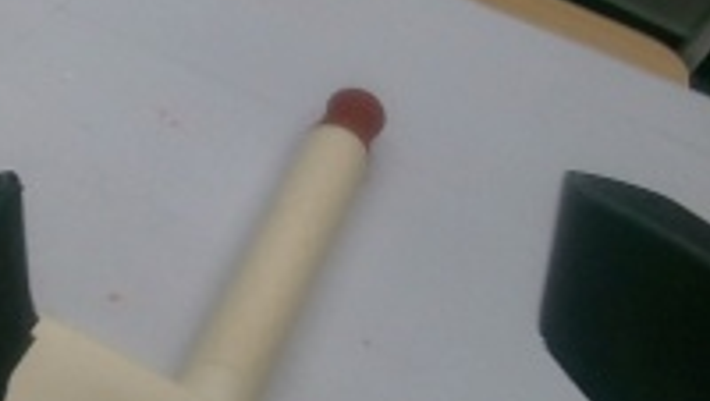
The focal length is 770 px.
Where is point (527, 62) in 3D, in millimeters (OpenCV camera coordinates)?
(80, -66, 386)

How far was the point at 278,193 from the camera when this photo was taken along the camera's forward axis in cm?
24.3

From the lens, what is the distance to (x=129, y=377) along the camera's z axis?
16.7 centimetres

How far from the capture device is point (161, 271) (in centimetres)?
21.9

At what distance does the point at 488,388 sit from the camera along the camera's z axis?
0.775ft

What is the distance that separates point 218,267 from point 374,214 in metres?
0.065

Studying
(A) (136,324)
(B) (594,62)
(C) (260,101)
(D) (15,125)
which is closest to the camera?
(A) (136,324)

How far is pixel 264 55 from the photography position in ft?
1.029

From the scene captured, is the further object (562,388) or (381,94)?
(381,94)

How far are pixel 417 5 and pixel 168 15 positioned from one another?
0.438 feet

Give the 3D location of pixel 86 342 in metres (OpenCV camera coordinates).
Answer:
(-0.061, 0.032, 0.169)

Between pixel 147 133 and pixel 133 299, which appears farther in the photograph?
pixel 147 133

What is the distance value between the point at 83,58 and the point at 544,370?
0.190 m

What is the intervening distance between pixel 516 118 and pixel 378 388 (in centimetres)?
16.6

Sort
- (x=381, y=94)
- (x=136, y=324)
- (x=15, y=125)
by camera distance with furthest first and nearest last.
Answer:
(x=381, y=94), (x=15, y=125), (x=136, y=324)

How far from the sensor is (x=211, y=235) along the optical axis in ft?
0.773

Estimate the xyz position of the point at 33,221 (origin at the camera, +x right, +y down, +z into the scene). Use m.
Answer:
(-0.094, 0.006, 0.213)

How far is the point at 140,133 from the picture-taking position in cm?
25.6

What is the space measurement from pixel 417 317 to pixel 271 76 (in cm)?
11.7

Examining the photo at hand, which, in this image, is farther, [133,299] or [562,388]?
[562,388]

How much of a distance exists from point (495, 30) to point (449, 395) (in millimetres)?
224

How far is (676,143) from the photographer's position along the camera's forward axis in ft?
1.248

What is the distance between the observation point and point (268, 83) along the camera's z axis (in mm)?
301
